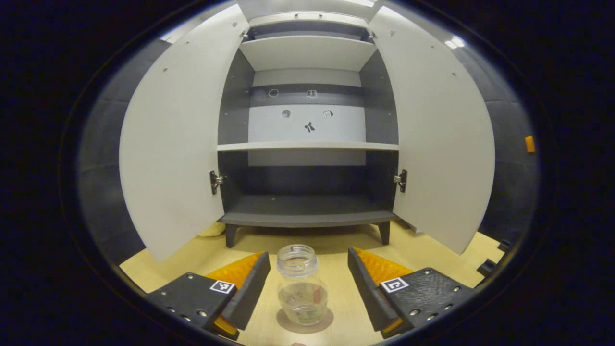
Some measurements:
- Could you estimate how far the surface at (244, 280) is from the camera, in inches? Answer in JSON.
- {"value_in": 3.1}
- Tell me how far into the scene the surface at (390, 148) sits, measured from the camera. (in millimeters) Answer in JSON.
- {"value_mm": 342}
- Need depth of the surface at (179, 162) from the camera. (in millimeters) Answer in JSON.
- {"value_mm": 207}
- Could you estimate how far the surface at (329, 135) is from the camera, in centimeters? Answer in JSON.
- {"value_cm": 63.2}
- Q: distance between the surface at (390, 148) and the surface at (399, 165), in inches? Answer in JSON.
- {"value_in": 2.3}
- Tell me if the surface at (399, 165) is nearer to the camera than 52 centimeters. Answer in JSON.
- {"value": true}
